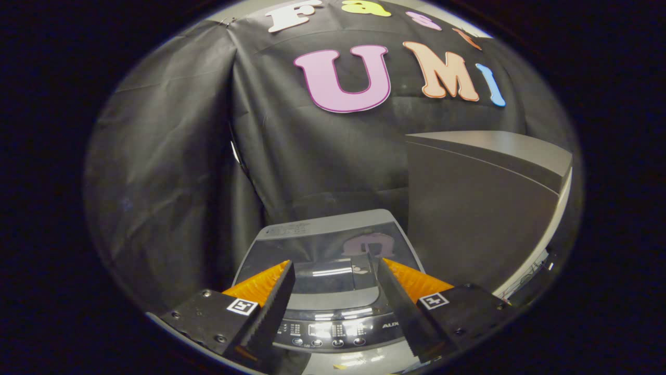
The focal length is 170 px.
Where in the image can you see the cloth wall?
(172, 156)

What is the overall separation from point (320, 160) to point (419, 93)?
1.185ft

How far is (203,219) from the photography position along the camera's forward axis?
0.298 meters

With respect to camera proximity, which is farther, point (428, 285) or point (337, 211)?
point (337, 211)

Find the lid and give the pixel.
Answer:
[328,255]

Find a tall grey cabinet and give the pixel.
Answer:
[484, 208]

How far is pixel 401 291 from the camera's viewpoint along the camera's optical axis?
0.282 ft

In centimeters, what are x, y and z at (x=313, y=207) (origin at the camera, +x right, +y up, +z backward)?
(-6.8, -4.4, -49.0)

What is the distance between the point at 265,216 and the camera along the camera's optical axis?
47.7 centimetres

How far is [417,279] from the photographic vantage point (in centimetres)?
9.9

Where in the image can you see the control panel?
[333, 328]

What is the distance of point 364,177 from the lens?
46.2 cm

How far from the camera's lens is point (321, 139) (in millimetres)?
413

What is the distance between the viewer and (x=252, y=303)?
0.066 m

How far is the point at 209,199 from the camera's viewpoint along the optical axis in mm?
325

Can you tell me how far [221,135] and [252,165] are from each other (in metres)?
0.136

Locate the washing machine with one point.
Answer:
[333, 291]

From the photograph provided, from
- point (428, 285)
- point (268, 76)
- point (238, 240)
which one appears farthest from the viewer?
point (238, 240)

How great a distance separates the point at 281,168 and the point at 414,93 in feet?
1.441

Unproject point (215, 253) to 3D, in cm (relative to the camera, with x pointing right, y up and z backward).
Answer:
(-30.4, -16.9, -32.1)

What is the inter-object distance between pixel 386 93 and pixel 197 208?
55.8 cm

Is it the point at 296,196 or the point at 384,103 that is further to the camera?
the point at 296,196
